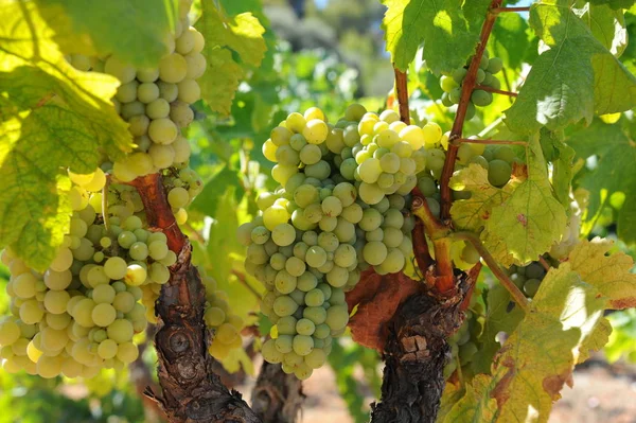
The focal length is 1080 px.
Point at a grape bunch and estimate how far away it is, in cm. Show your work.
Pixel: (331, 223)
Opposite edges: (278, 360), (371, 112)
Apparent size = sqrt((371 - 278)^2 + (360 - 112)^2) = 265 px
Physical size: about 18.0 cm
Distance = focal length * physical size / apparent size = 1080 * 18.0 / 265 = 73.4 cm
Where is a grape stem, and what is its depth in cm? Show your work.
Pixel: (495, 268)
Opposite edges: (463, 232), (529, 311)
Apparent size = sqrt((529 - 463)^2 + (311 - 232)^2) = 103 px
Physical size: about 7.4 cm
Distance = focal length * physical size / apparent size = 1080 * 7.4 / 103 = 77.6 cm
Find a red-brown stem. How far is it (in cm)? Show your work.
Pixel: (159, 210)
Opposite edges: (142, 176), (179, 251)
Apparent size = sqrt((179 - 142)^2 + (251 - 176)^2) = 84 px
Physical size: about 5.5 cm
Distance = focal length * physical size / apparent size = 1080 * 5.5 / 84 = 70.7 cm
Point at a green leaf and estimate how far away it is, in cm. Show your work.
Pixel: (526, 215)
Opposite edges: (507, 265), (537, 137)
Apparent size = sqrt((537 - 507)^2 + (265 - 137)^2) = 131 px
Physical size: about 9.2 cm
Distance = focal length * physical size / apparent size = 1080 * 9.2 / 131 = 75.8 cm
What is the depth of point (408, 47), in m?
0.75
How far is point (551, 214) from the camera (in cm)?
75.2
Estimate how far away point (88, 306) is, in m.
0.68
